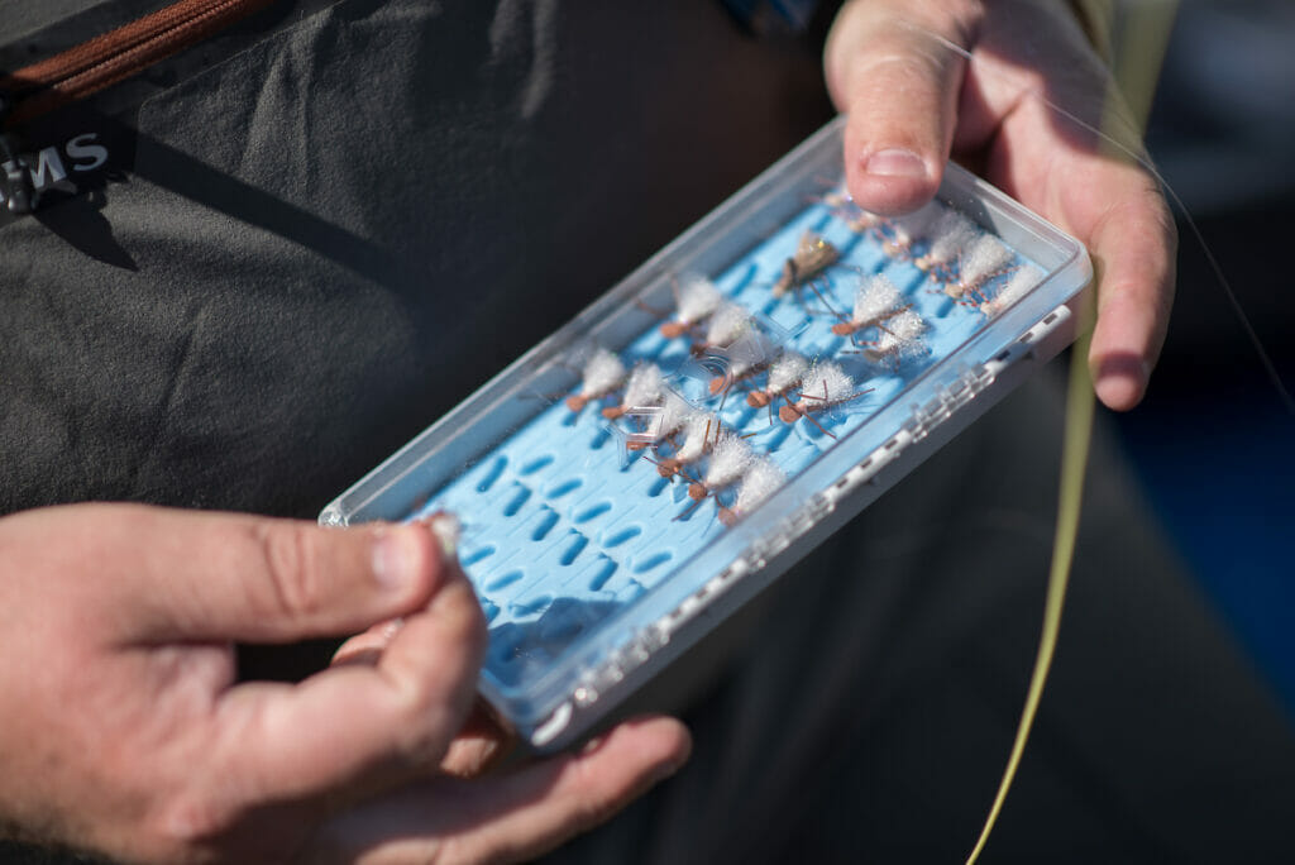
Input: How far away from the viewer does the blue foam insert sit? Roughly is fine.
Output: Looks like 32 centimetres.
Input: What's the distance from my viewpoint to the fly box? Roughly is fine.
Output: 33 centimetres from the camera.
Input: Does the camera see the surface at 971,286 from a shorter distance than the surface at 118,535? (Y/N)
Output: N.
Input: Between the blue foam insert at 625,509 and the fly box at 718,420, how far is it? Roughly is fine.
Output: Around 3 centimetres.
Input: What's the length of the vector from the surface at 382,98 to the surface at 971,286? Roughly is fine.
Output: Around 15 centimetres.
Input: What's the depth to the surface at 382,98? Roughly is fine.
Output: It's roughly 34 centimetres from the lens.
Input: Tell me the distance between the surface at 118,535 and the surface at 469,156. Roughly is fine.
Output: ~14 centimetres
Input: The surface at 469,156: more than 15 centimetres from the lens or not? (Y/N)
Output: Y.
